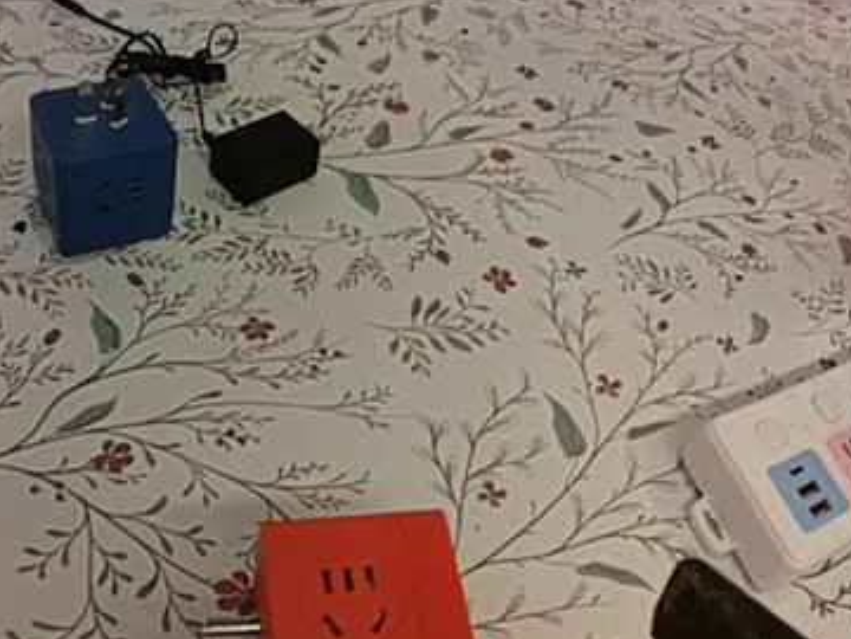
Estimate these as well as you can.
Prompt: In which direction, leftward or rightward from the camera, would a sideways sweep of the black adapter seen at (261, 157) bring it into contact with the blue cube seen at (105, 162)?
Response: leftward

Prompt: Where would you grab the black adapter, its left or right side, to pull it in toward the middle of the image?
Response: right

